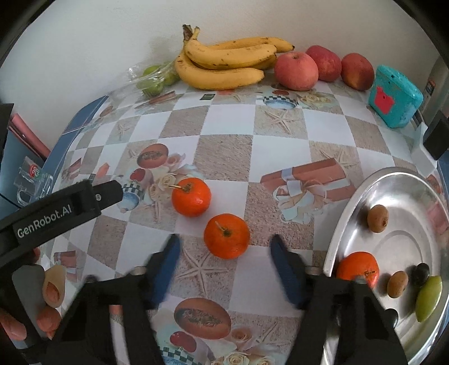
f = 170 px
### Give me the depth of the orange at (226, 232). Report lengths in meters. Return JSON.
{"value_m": 0.125}

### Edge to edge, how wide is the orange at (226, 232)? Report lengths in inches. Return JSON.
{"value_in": 1.4}

